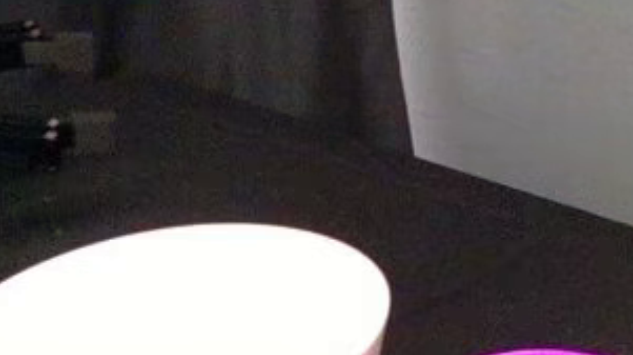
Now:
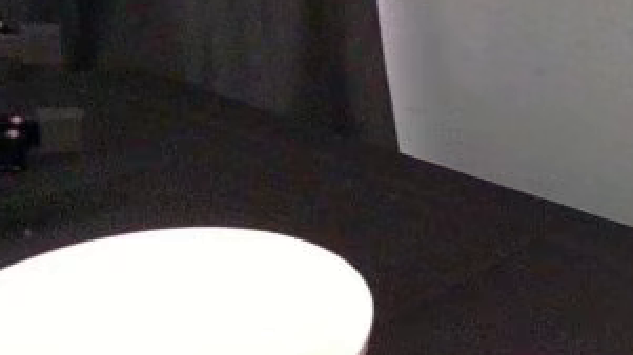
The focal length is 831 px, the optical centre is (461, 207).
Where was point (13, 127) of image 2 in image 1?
[51, 129]
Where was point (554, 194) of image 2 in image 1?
[565, 198]
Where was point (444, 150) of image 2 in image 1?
[457, 153]
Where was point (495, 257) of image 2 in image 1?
[506, 256]
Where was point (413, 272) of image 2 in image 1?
[427, 269]
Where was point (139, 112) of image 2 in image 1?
[163, 116]
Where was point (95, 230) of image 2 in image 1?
[123, 229]
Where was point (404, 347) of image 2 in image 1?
[418, 341]
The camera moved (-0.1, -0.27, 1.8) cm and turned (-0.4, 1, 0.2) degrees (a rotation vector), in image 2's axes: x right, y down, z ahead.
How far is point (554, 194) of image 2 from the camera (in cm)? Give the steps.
Same point in image 1: (565, 198)
Lens distortion: small
Without the rotation = (565, 198) rotated by (0.4, -1, -0.2) degrees = (550, 192)
Shift in x = 550 - 554 = -4 px, too small to triangulate
Depth: about 89.4 cm
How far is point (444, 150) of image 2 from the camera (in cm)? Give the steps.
Same point in image 1: (457, 153)
Lens distortion: small
Without the rotation = (457, 153) rotated by (0.4, -1, -0.2) degrees = (442, 147)
Shift in y = 147 - 150 = -3 px, too small to triangulate
Depth: about 99.4 cm
